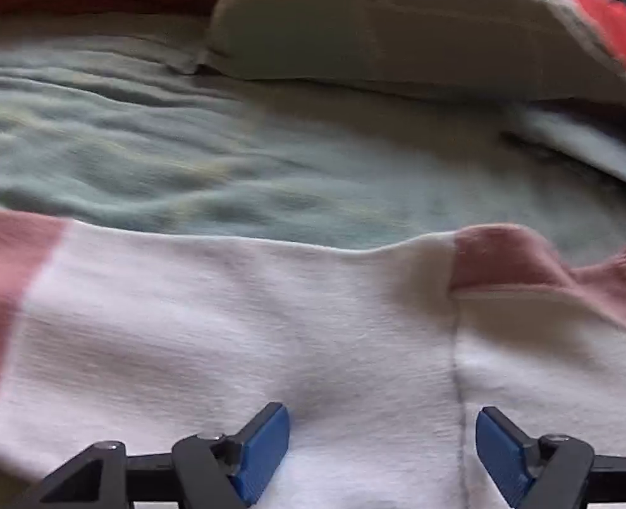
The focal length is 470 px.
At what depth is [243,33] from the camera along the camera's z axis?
0.379m

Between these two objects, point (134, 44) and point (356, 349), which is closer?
point (356, 349)

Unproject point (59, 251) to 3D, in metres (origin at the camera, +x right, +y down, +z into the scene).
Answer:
(-0.115, -0.004, 0.191)

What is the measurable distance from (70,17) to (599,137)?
2.110 feet

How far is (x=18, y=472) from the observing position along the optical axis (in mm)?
116

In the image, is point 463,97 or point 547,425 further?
point 463,97

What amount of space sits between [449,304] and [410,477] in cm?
8.7

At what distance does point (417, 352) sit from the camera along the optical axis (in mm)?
181

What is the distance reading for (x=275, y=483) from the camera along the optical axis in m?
0.132

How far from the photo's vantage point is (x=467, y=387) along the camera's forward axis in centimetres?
16.9

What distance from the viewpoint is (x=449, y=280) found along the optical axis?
0.691ft

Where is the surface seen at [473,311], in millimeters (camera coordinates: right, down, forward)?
(71, 25, 200)

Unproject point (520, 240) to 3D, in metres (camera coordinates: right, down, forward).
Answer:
(0.092, -0.007, 0.196)

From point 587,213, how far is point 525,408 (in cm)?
21.7

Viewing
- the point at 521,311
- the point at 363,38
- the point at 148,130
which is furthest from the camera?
the point at 363,38

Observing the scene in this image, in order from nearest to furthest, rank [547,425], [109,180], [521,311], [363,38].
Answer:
1. [547,425]
2. [521,311]
3. [109,180]
4. [363,38]

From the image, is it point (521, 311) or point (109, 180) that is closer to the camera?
point (521, 311)

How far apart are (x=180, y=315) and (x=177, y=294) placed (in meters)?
0.011

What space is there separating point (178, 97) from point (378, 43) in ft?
0.570

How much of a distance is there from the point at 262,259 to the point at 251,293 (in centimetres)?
2.2

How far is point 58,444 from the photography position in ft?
0.409

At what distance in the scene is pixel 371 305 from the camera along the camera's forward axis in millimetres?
198

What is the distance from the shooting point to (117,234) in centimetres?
20.7
